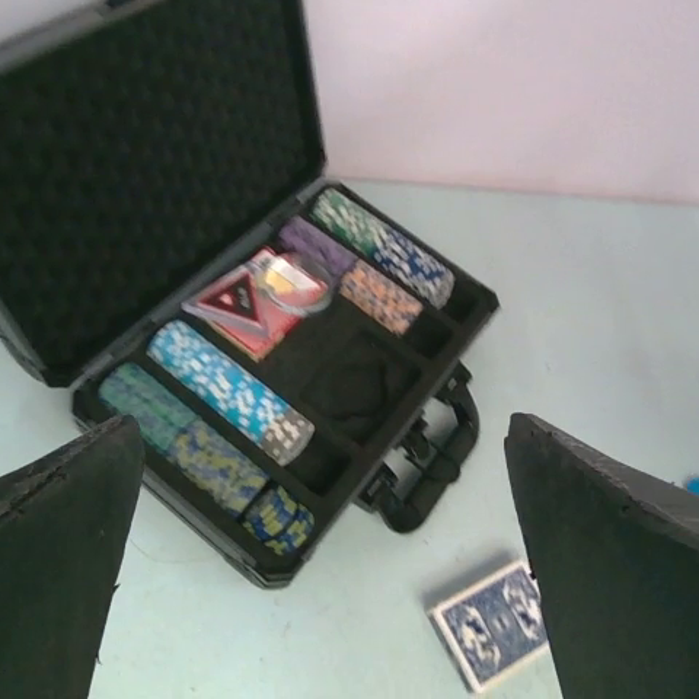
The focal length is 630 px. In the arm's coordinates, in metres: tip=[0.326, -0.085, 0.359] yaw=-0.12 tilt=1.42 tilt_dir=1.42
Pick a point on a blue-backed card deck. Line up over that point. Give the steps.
Blue-backed card deck: pixel (491, 626)
Where the gripper would land: (229, 625)
Gap right in the picture ≈ 0.193 m
Gap up in the picture ≈ 0.000 m
Picture right, in the arm's axes = (cos(yaw), sin(yaw)) = (cos(-0.12), sin(-0.12)) = (0.993, -0.120)
Picture up, in the arm's axes = (-sin(yaw), cos(yaw)) = (0.120, 0.993)
Move = gap right × picture right + gap up × picture up = 0.193 × (0.993, -0.120) + 0.000 × (0.120, 0.993) = (0.192, -0.023) m
Goal = tip + move = (0.326, -0.085) + (0.192, -0.023) = (0.518, -0.108) m
Length of the move = √(0.192² + (-0.023)²) = 0.193 m
Lined up before the move (within 0.02 m)? 0.193 ≥ 0.02, so no
